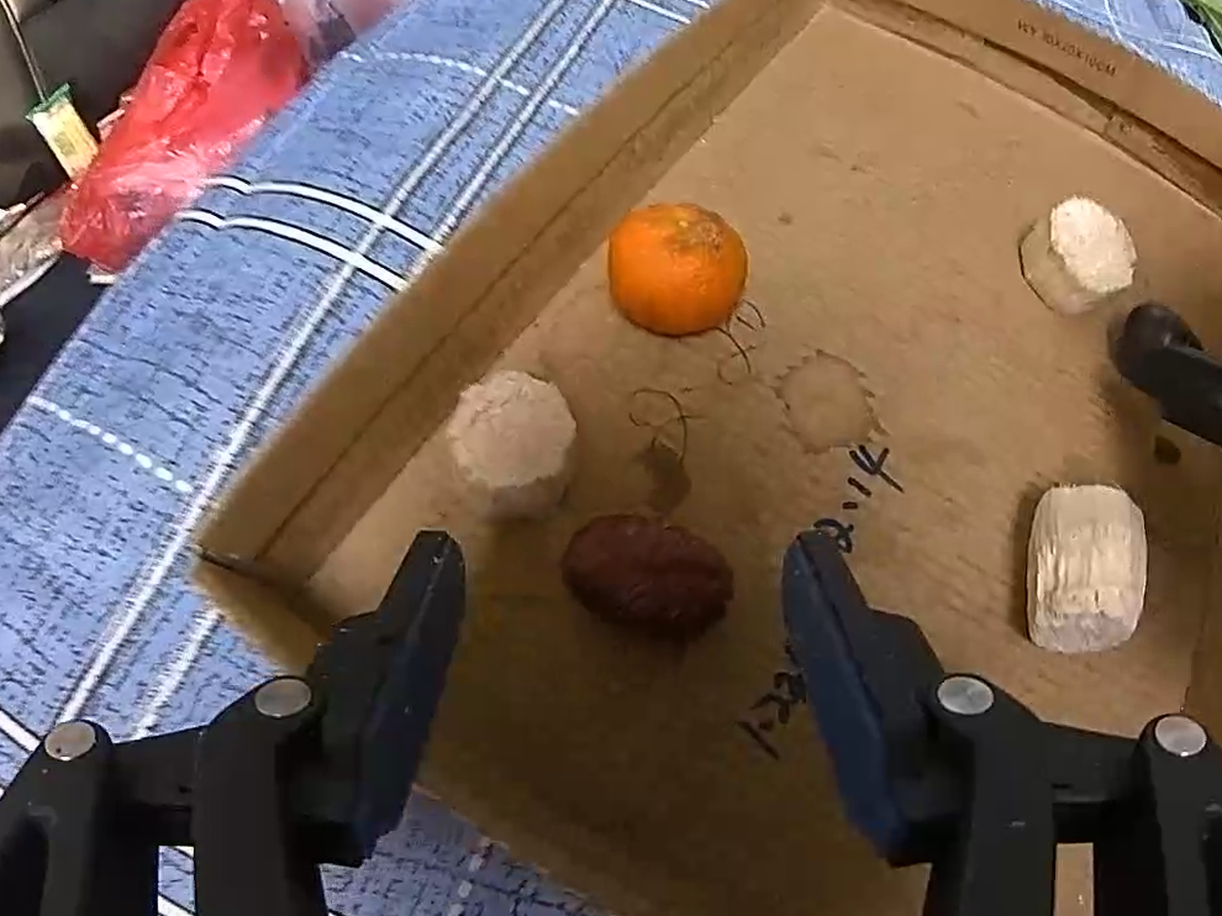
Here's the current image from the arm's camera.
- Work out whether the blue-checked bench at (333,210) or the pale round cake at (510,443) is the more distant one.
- That's the blue-checked bench.
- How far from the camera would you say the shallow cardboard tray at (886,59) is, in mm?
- 264 millimetres, roughly.
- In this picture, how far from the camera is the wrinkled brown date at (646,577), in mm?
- Around 135 millimetres.
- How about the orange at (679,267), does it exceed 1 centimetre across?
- Yes
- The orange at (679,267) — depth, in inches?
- Looks like 6.5 inches.
